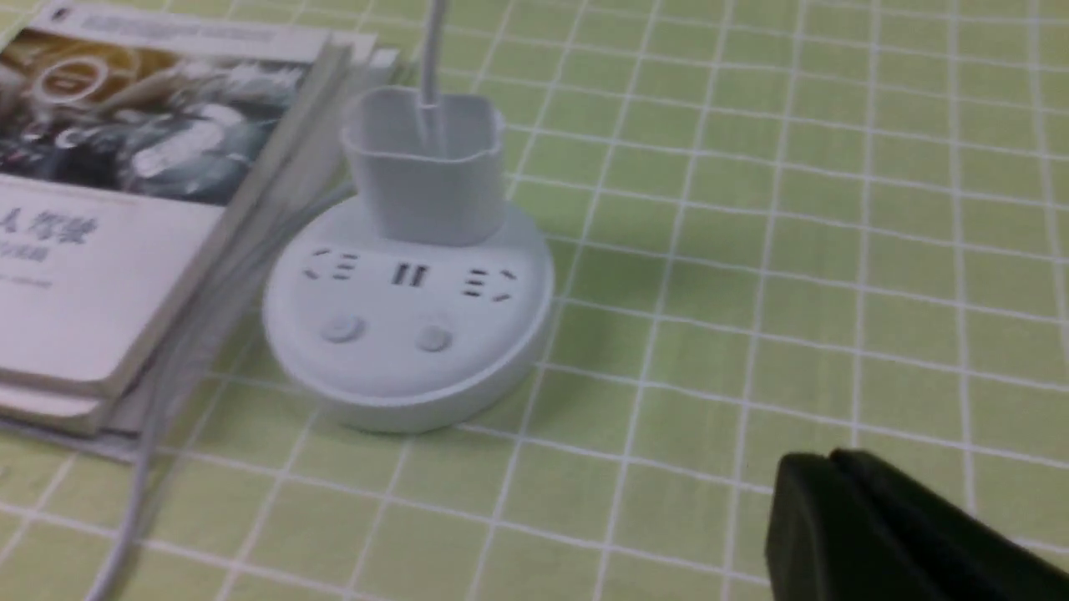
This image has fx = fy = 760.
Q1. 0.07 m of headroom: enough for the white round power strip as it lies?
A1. yep

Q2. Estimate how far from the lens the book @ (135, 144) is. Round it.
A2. 0.40 m

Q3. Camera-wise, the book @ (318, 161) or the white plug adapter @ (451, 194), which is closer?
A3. the white plug adapter

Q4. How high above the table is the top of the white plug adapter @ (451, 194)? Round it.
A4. 0.09 m

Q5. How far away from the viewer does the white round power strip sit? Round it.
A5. 0.34 m

